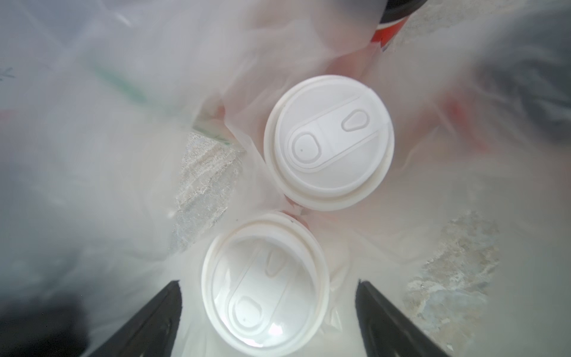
How much up-down offset separates the white lids at (329,145) from the TCP's approach line in the tool frame? Answer: 0.045 m up
Is the white lids at (329,145) on the left or right of the gripper as seen in the photo? Answer: Right
